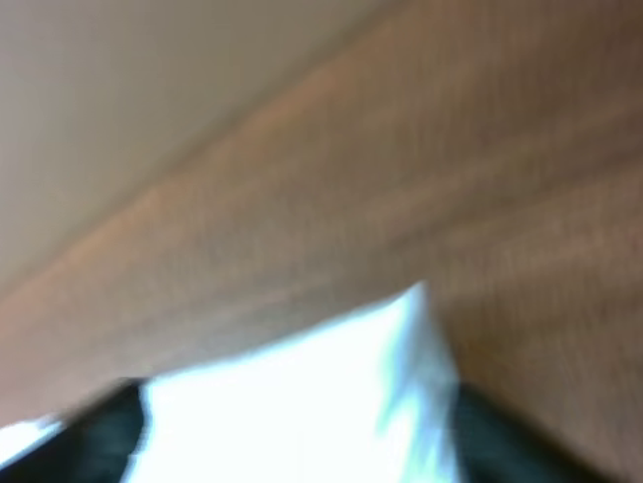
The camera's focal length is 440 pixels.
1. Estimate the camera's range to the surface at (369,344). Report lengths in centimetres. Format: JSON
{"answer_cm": 18.4}
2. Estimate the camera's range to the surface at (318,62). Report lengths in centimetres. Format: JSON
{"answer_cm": 23.2}
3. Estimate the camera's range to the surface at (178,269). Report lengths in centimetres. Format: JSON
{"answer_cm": 25.8}
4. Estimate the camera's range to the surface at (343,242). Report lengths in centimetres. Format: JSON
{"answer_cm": 20.4}
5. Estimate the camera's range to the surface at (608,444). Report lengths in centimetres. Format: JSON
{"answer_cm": 13.7}
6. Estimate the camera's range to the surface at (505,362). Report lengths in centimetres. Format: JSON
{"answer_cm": 15.7}
